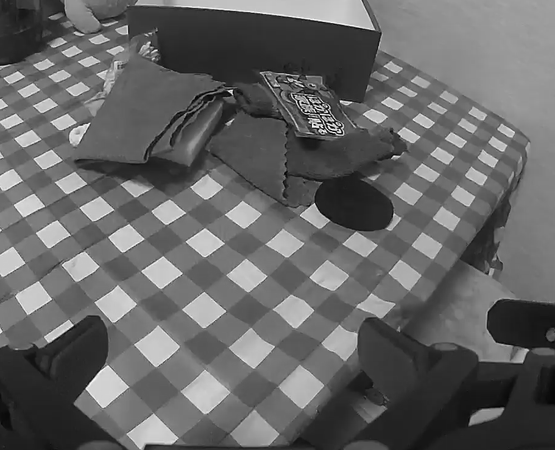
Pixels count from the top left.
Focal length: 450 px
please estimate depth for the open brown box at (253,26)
545mm

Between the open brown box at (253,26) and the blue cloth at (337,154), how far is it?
204mm

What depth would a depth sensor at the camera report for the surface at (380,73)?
708mm

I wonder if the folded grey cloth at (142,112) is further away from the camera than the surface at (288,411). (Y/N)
Y

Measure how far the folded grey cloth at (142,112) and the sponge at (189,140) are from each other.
64mm

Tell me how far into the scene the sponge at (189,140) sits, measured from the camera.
473mm

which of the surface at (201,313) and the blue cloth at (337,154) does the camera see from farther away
the blue cloth at (337,154)

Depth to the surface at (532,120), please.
648mm

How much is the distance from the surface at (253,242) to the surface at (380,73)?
425mm

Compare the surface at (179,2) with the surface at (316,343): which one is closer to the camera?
the surface at (316,343)

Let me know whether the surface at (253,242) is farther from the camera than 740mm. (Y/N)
N

